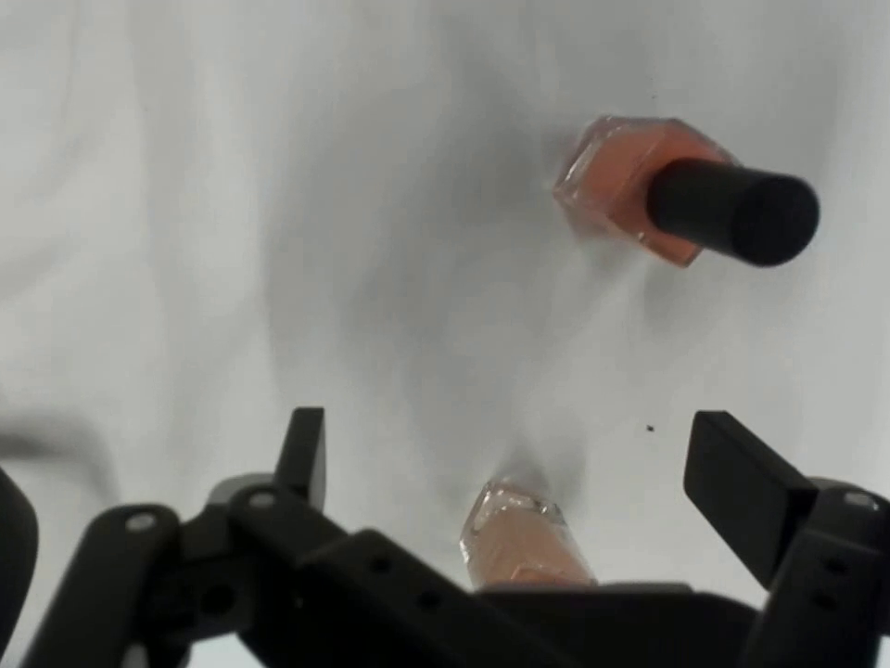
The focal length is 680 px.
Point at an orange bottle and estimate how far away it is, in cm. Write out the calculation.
Pixel: (623, 175)
Endpoints: (665, 259), (711, 140)
Apparent size = √((711 - 665)² + (259 - 140)²) = 128 px
Physical size ≈ 2.8 cm
Depth = focal length × physical size / apparent size = 680 × 2.8 / 128 = 14.9 cm
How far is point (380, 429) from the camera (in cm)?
22.3
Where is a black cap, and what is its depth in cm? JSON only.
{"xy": [735, 211], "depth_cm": 12.7}
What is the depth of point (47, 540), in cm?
23.1
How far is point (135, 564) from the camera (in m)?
0.097
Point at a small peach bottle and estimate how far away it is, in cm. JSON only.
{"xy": [524, 547], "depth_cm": 20.3}
